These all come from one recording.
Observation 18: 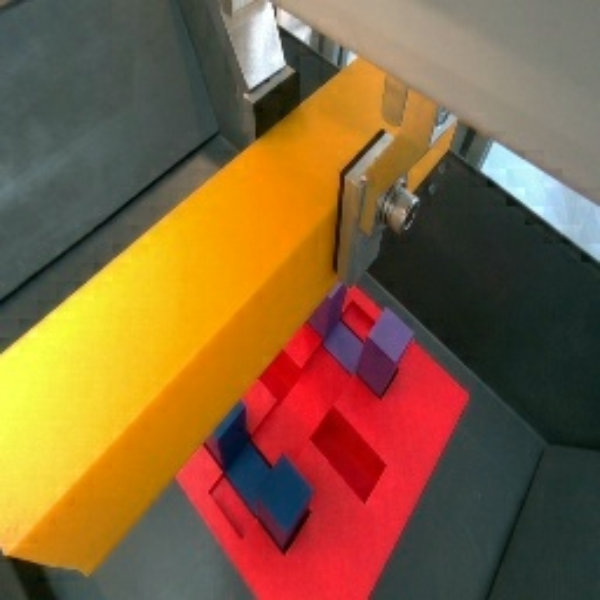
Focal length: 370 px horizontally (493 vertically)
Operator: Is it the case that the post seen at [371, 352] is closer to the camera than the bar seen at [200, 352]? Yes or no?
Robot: No.
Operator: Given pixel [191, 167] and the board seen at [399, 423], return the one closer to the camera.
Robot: The board seen at [399, 423] is closer.
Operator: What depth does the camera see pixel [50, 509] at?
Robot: Approximately 7.7cm.
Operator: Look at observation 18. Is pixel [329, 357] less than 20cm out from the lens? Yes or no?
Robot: No.
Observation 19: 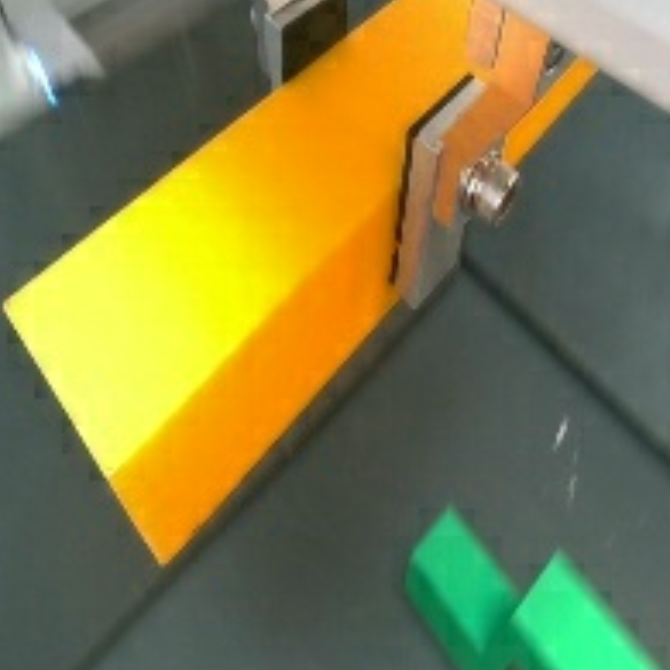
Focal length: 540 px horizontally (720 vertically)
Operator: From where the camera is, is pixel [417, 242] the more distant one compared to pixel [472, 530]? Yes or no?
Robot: No.
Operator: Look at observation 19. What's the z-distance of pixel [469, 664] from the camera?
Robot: I'd estimate 28.6cm.
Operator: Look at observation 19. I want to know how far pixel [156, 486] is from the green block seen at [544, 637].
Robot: Estimated: 17.8cm.
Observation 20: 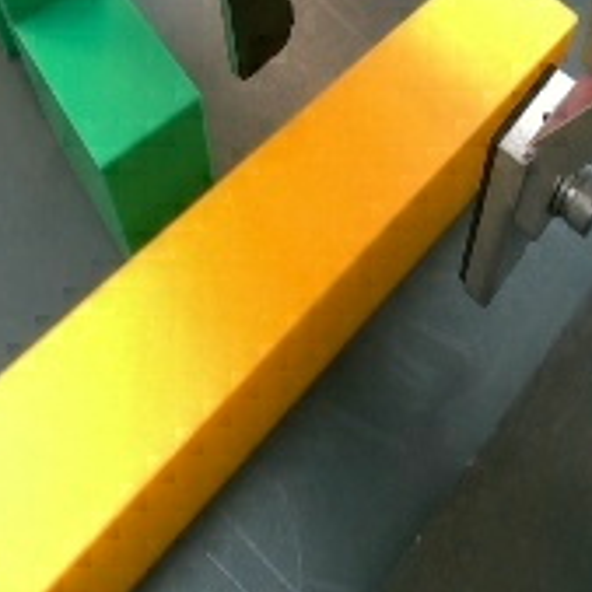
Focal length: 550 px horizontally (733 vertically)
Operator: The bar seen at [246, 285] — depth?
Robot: About 13.3cm.
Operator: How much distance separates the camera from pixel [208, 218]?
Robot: 14.1cm, roughly.
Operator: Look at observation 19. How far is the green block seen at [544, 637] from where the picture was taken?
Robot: I'd say 21.7cm.
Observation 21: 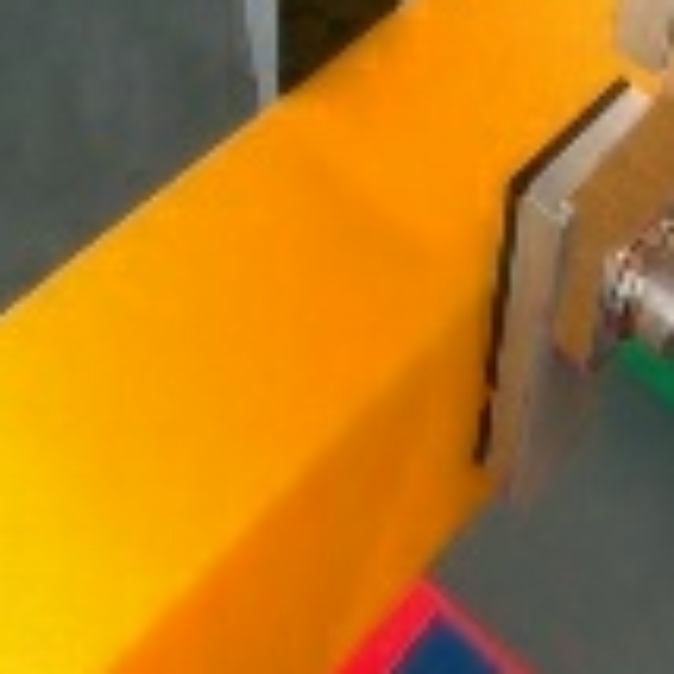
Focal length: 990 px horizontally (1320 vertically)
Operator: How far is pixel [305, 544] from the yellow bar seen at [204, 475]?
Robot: Roughly 1.5cm in a straight line.
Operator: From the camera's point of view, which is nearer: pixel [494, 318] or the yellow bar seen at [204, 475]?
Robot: The yellow bar seen at [204, 475] is nearer.
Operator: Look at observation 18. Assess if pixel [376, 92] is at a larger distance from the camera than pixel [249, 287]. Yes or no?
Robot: Yes.
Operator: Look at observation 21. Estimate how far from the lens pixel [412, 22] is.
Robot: I'd say 15.9cm.
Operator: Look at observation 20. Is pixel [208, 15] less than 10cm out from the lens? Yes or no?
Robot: No.
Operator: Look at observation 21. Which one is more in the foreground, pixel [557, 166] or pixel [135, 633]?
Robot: Pixel [135, 633].
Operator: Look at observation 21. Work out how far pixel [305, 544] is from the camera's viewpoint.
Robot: Roughly 11.8cm from the viewpoint.
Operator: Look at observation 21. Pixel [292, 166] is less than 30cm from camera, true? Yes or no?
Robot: Yes.
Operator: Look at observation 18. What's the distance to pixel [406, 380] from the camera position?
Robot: About 35.7cm from the camera.
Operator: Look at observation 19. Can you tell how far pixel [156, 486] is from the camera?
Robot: Pixel [156, 486] sits about 10.3cm away.
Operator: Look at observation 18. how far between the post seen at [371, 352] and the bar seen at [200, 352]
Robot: Roughly 24.7cm in a straight line.
